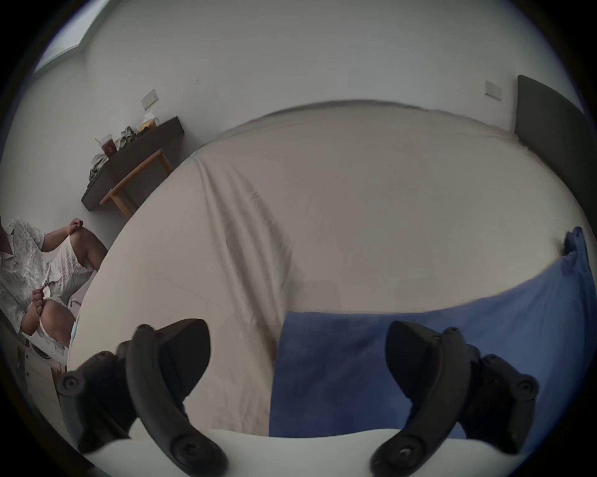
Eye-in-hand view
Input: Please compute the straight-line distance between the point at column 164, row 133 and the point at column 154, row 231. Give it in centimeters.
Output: 91.3 cm
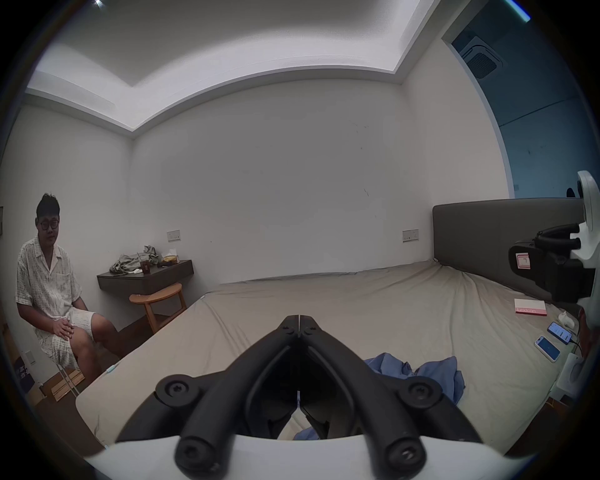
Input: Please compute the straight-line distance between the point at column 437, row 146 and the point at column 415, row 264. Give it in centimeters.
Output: 107.2 cm
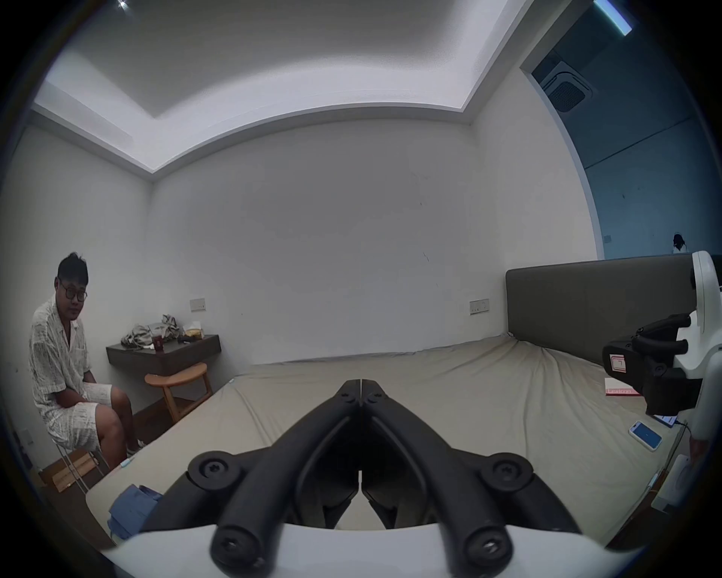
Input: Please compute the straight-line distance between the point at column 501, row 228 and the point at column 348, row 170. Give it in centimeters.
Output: 128.0 cm
